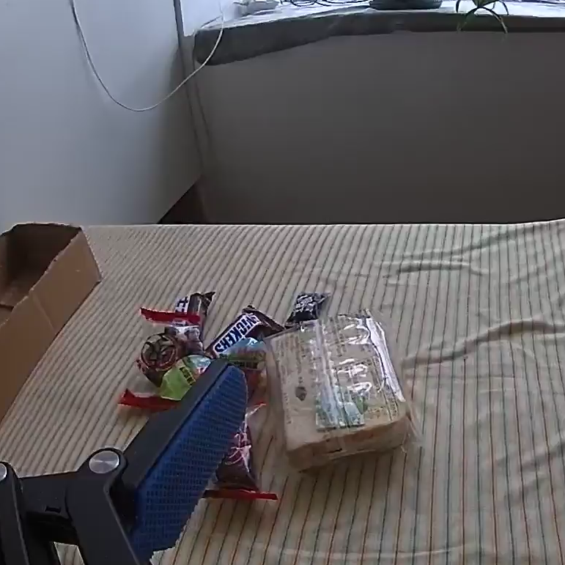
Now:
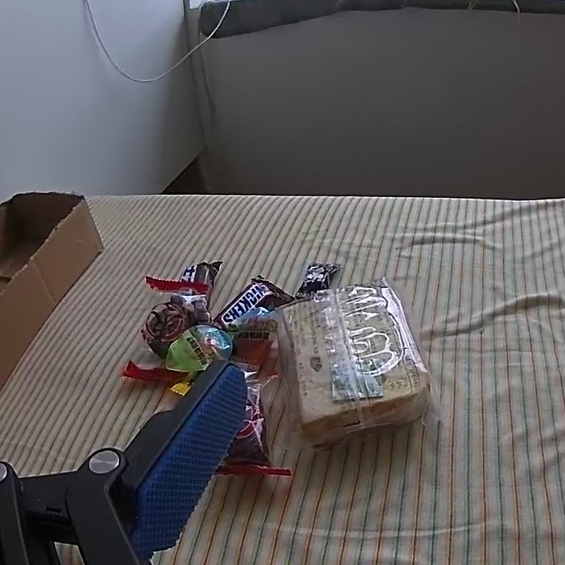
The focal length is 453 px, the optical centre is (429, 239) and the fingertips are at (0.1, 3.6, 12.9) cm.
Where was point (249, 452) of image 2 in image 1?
[237, 477]
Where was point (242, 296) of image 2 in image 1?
[233, 326]
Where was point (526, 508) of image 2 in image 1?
[505, 532]
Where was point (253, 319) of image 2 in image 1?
[242, 349]
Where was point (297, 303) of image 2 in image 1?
[285, 333]
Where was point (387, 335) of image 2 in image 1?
[368, 366]
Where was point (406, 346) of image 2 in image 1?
[386, 376]
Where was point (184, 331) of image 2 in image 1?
[177, 361]
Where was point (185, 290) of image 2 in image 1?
[179, 321]
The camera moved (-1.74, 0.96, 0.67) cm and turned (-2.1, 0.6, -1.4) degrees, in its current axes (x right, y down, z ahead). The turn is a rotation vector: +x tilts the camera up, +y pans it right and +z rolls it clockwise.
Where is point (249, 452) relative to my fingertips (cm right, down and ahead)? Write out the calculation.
In image 1: (237, 477)
Lens distortion: too large to triangulate
Estimated depth ≈ 21.3 cm
Right of the camera ≈ -9.8 cm
Down from the camera ≈ 11.6 cm
Offset = (right, down, depth) - fingertips = (-9.8, 11.6, 21.3) - (0.1, 3.6, 12.9) = (-9.9, 8.0, 8.4) cm
Between the fingers? no
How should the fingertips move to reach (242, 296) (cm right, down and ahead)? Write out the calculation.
In image 1: (233, 326)
Lens distortion: too large to triangulate
Estimated depth ≈ 32.5 cm
Right of the camera ≈ -14.4 cm
Down from the camera ≈ 4.4 cm
Offset = (right, down, depth) - fingertips = (-14.4, 4.4, 32.5) - (0.1, 3.6, 12.9) = (-14.5, 0.8, 19.6) cm
Between the fingers? no
